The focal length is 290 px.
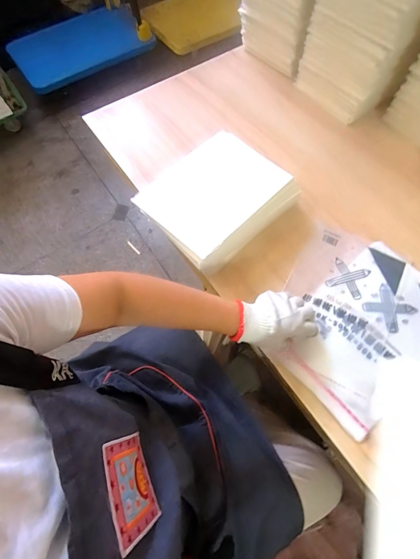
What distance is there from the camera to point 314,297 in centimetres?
55.8

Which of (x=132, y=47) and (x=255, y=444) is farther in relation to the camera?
(x=132, y=47)

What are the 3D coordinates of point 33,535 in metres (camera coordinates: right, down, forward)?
(-0.105, 0.153, 0.175)

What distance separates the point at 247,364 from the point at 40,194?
1.53 metres

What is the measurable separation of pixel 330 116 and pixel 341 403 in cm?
65.9

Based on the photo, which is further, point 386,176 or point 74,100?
point 74,100

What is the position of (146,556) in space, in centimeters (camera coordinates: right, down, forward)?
(-5.3, 23.2, 24.6)

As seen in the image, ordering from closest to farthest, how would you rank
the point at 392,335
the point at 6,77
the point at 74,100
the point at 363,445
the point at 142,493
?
the point at 142,493, the point at 363,445, the point at 392,335, the point at 6,77, the point at 74,100

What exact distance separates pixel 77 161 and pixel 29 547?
1.92 metres

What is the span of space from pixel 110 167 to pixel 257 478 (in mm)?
1814

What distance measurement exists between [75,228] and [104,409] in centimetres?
147.9

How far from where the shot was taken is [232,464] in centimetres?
51.1

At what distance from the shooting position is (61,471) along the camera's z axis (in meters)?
0.20

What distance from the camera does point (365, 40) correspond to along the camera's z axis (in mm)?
582

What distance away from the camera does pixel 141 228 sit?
159.7 cm

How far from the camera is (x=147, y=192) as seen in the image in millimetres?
587

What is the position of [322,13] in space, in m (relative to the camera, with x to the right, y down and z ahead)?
(0.236, -0.559, 0.615)

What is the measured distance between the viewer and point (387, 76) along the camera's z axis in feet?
2.09

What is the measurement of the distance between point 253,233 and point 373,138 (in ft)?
1.39

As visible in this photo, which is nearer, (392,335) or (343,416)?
(343,416)

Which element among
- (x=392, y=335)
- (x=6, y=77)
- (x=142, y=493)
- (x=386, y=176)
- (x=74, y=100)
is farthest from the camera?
(x=74, y=100)

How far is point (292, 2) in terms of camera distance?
67.5 centimetres

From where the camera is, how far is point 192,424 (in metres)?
0.53
